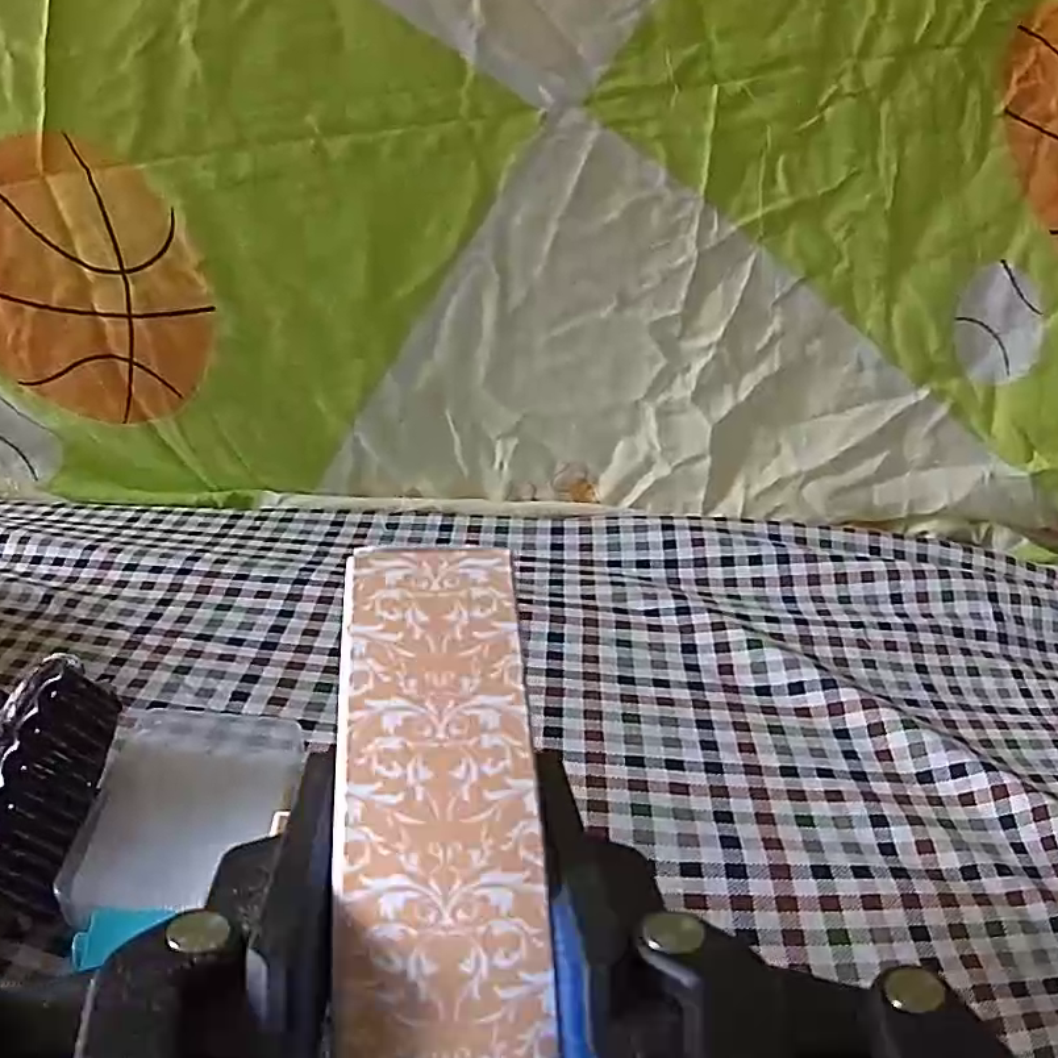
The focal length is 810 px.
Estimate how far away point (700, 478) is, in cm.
40.4
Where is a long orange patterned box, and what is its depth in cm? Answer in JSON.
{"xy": [442, 984], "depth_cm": 7.9}
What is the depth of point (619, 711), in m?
0.285
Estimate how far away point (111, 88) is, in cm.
31.3
